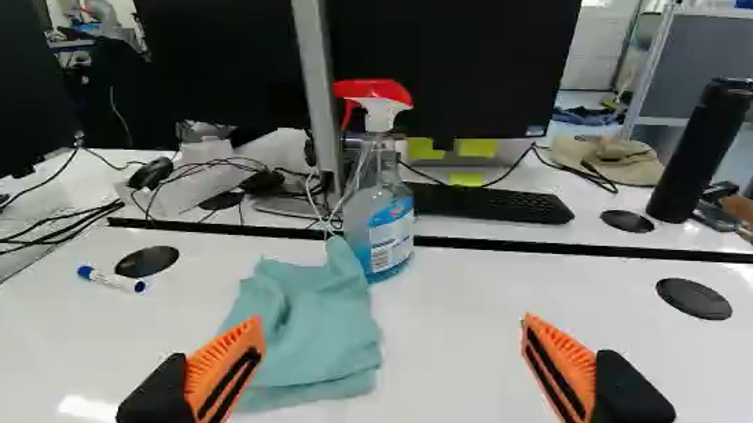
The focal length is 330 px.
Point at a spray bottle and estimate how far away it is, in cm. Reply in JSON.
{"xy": [389, 217], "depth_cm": 44.0}
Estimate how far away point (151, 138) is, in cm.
308.7
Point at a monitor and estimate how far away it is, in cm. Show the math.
Location: (392, 21)
Edges: (143, 29), (573, 29)
Apparent size = 573 − 143 = 430 px
Actual size ≈ 69.3 cm
Distance from the camera = focal length × actual size / apparent size = 330 × 69.3 / 430 = 53.2 cm
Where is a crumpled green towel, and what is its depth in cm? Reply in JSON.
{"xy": [309, 331], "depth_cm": 36.9}
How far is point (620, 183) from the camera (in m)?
0.777
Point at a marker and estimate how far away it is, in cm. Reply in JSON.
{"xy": [111, 280], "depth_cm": 47.3}
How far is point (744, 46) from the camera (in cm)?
143.1
